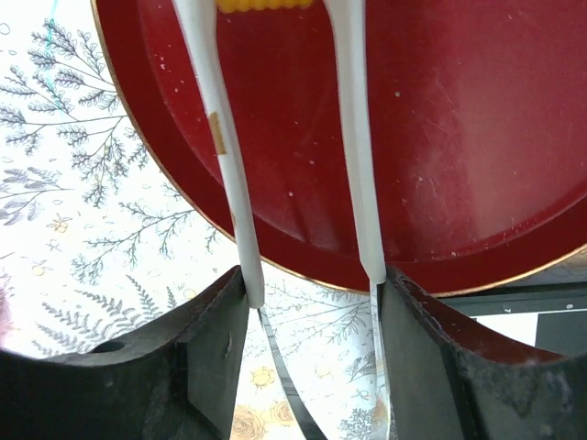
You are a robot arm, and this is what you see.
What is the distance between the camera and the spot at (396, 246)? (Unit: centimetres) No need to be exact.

24 centimetres

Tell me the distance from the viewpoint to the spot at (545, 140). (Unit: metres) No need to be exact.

0.20 metres

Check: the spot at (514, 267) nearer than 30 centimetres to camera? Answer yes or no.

yes

